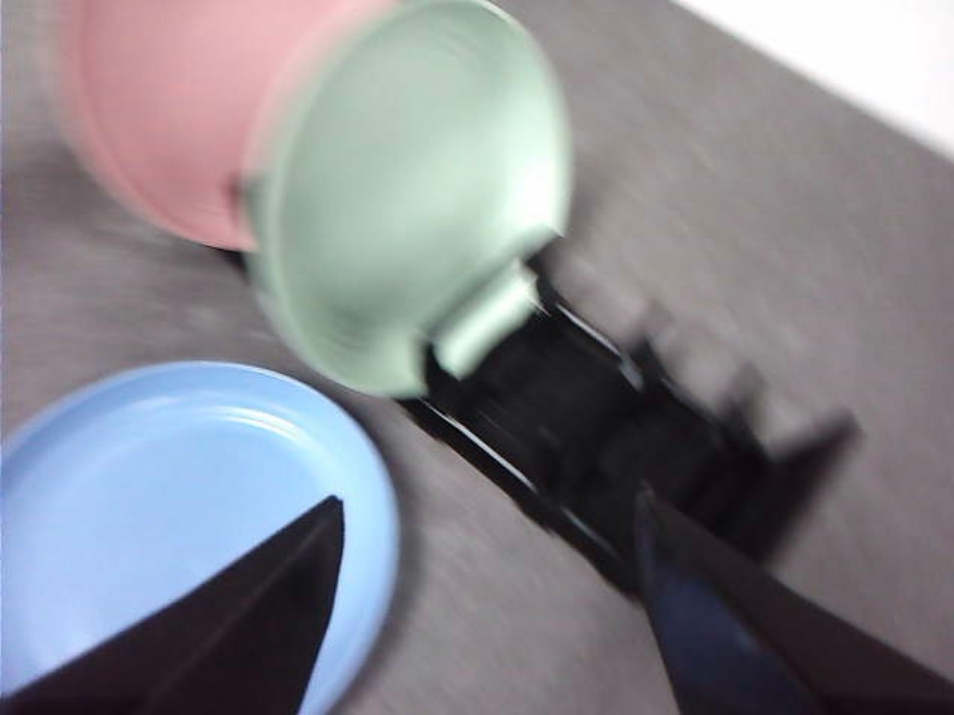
With the camera held level facing south, which way from centre lies the pink plate located at <167, 85>, east or west?
east
Which way should the camera pan to bring the pink plate located at <167, 85> to the centre of the view, left or right?
left
After flipping this image so left swaps with right, is the blue plate located at <151, 477> on the right or left?
right
